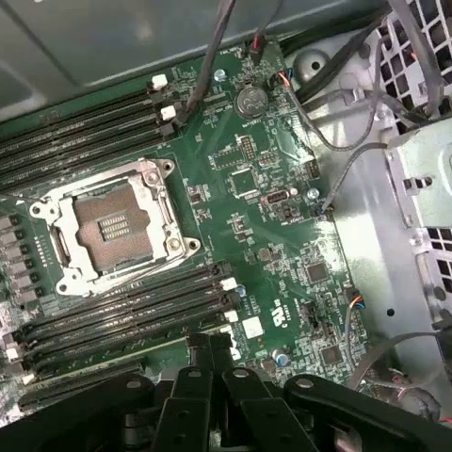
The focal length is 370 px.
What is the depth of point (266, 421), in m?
0.080
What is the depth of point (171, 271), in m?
0.254
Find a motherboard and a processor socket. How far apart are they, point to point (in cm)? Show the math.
Motherboard: at (71, 237), depth ≈ 24.9 cm
Processor socket: at (114, 230), depth ≈ 25.1 cm
Difference across the image ≈ 2.9 cm
Depth difference = 25.1 - 24.9 = 0.2 cm
Total distance = √(difference across the image² + depth difference²) = √(2.9² + 0.2²) = 2.9 cm
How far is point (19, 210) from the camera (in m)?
0.254
